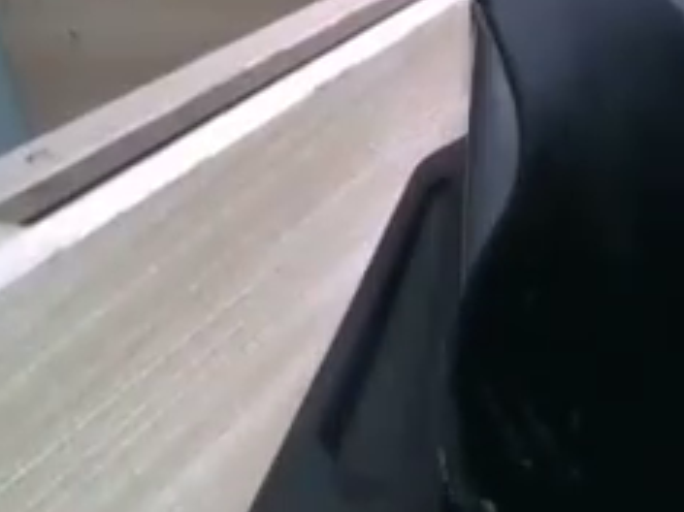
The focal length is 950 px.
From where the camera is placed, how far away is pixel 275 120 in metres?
0.458

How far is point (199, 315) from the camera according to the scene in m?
0.434

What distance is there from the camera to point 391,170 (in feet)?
1.805

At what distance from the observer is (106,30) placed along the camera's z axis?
106.8 cm

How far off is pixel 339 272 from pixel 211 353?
99 millimetres

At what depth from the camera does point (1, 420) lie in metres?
0.360

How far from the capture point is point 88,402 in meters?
0.391

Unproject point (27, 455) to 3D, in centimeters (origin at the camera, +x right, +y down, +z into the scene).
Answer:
(-10.7, 7.0, 37.1)

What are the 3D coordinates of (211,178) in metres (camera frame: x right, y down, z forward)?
(-0.053, -0.034, 0.430)

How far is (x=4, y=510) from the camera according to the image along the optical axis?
0.366 m

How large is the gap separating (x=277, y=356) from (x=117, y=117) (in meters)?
0.165

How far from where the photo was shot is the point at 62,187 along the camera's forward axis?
49.0cm

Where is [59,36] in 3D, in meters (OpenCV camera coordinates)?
(-0.294, -0.240, 1.107)

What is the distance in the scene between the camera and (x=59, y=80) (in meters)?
1.138
